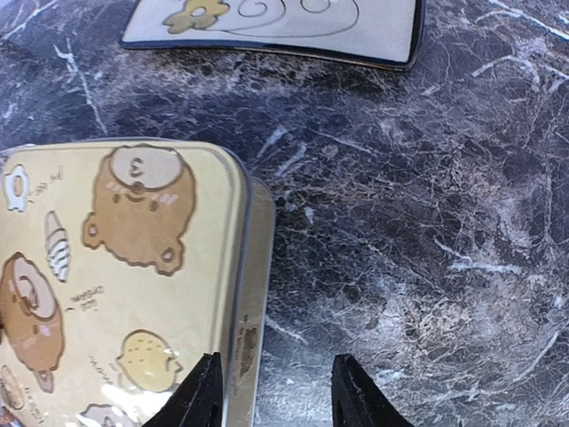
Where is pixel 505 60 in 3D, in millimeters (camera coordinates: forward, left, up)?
(143, -151, 101)

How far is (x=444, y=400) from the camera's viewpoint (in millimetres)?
136

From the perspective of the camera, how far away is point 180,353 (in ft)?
0.35

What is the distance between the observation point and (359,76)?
6.43 inches

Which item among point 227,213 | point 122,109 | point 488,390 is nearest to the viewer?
point 227,213

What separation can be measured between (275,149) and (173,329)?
10.9 cm

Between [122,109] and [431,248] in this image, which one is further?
[122,109]

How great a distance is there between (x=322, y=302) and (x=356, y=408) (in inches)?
3.54

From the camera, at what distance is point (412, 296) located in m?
0.15

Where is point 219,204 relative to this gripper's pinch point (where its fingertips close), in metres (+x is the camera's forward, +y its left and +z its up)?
(0.016, 0.021, 0.056)

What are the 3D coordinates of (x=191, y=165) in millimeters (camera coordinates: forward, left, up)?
(115, 33, 19)

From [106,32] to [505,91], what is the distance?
0.32 meters

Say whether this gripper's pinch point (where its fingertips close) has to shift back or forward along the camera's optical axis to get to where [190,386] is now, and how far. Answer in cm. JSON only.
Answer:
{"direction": "back", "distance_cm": 2.2}

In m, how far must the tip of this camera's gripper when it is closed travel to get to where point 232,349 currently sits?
0.02

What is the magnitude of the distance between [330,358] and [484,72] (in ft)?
0.64

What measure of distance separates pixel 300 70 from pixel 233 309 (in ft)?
0.46

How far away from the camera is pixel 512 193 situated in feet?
0.46

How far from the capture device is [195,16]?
0.589ft

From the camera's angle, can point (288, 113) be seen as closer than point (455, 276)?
No

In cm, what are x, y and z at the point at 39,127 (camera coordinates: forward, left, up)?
(22.2, 22.6, 8.3)

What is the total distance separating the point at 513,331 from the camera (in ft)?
0.43

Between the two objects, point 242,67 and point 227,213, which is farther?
point 242,67

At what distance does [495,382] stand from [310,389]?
0.373 feet

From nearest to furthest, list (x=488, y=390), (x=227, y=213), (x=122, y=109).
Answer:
(x=227, y=213) < (x=488, y=390) < (x=122, y=109)

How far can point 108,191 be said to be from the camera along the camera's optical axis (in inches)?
4.87

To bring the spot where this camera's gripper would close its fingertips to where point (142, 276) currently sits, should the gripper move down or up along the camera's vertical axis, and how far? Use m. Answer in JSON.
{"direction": "up", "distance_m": 0.026}

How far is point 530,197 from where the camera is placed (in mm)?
136
